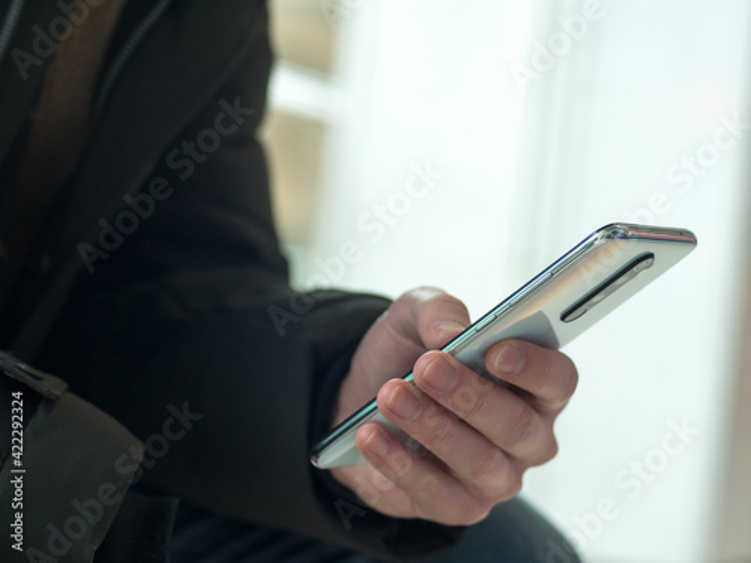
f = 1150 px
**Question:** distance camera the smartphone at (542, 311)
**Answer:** About 41.4 centimetres from the camera.

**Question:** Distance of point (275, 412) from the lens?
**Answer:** I'd estimate 51.2 centimetres.

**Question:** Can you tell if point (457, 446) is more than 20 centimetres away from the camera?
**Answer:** Yes

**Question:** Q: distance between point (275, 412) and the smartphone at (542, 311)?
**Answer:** Looks like 15.1 centimetres.

